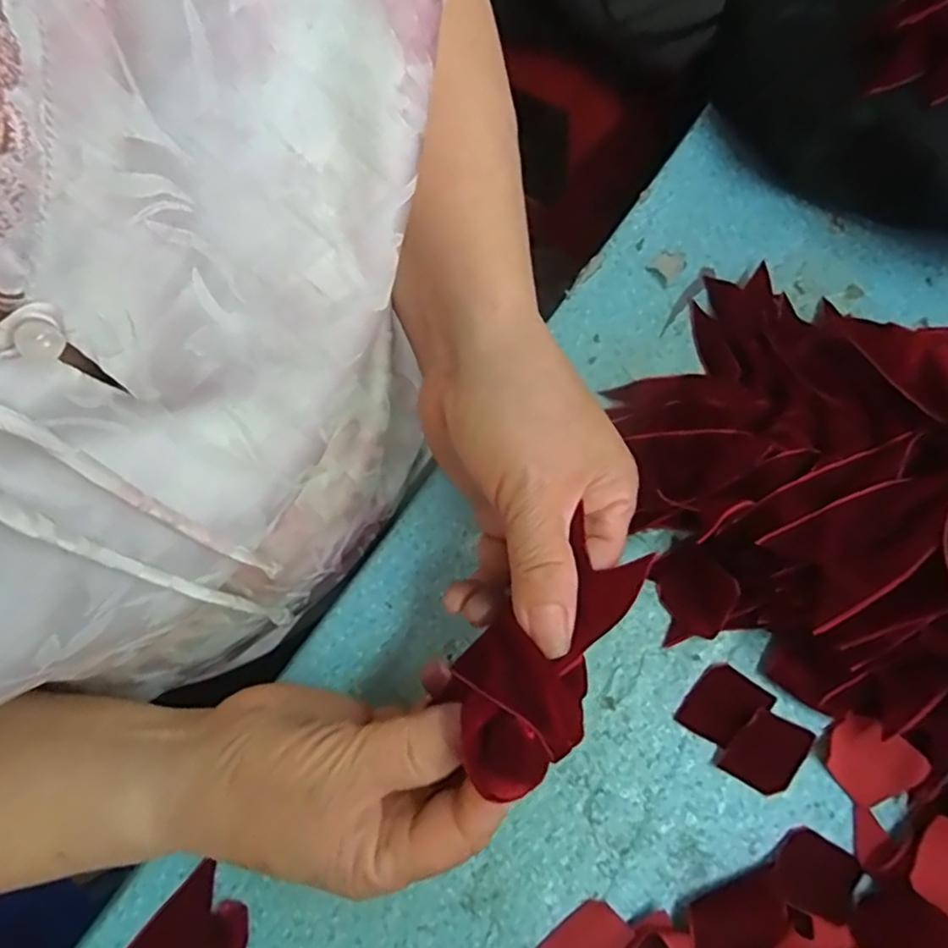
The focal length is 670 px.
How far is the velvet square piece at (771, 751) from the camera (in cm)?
30.2
